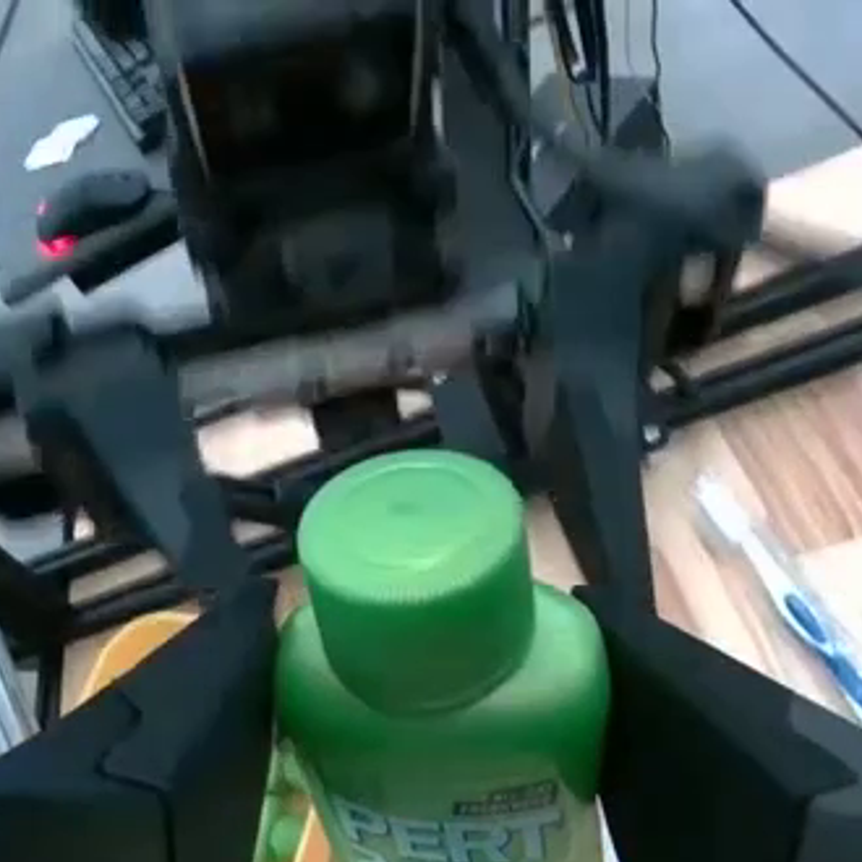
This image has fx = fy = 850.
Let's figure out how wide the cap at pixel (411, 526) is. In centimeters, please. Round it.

2cm

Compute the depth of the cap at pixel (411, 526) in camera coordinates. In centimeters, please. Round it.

8cm

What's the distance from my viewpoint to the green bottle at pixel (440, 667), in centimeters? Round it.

8cm

